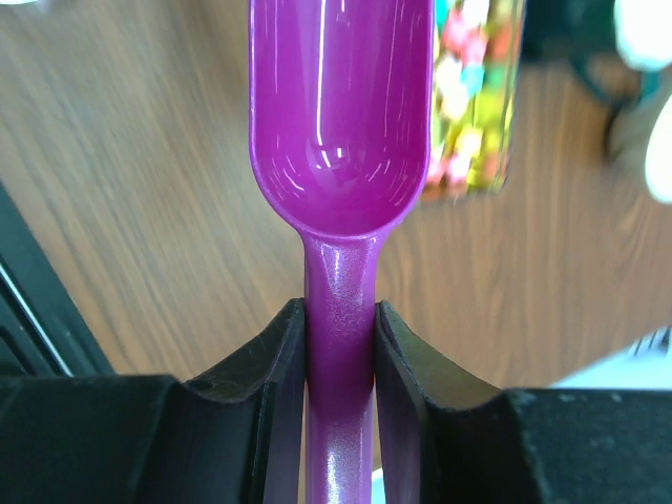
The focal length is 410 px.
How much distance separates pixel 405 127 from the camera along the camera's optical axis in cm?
14.0

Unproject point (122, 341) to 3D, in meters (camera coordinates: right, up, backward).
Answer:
(-0.176, -0.066, -0.325)

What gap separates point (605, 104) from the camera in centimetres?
40.6

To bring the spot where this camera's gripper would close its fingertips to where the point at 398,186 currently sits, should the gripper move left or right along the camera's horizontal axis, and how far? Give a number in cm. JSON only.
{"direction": "right", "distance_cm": 1.9}

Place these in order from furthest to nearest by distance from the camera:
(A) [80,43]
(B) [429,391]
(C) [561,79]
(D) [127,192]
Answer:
(C) [561,79]
(D) [127,192]
(A) [80,43]
(B) [429,391]

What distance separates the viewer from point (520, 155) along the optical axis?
1.288 ft

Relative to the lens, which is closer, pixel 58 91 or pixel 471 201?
pixel 58 91

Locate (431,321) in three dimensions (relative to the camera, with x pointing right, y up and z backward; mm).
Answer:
(91, -66, -432)

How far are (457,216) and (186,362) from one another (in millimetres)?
278

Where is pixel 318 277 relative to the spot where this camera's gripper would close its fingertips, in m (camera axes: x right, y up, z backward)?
(-0.006, 0.012, 0.023)

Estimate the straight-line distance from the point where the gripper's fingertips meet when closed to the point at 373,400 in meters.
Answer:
0.034

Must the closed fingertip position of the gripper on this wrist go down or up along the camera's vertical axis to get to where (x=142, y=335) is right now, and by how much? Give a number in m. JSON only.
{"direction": "down", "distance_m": 0.044}

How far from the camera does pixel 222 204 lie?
0.312m

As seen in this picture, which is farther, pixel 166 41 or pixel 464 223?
pixel 464 223

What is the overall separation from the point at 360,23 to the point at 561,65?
318 mm

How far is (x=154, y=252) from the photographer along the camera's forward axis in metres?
0.308

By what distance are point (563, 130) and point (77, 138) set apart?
0.412m

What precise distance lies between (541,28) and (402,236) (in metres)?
0.191

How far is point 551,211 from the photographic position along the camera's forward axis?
43.4cm

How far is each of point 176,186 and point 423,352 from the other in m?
0.255

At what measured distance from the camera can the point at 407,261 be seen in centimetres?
39.3

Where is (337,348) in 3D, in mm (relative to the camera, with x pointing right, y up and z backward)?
(-2, -27, -127)

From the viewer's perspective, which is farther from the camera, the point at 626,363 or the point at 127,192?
the point at 626,363

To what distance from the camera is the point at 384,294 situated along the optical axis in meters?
0.398

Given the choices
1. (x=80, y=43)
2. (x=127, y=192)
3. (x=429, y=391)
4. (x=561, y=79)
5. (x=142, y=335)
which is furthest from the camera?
(x=561, y=79)

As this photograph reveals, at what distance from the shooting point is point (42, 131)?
0.840 ft

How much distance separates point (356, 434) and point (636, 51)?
28.3 centimetres
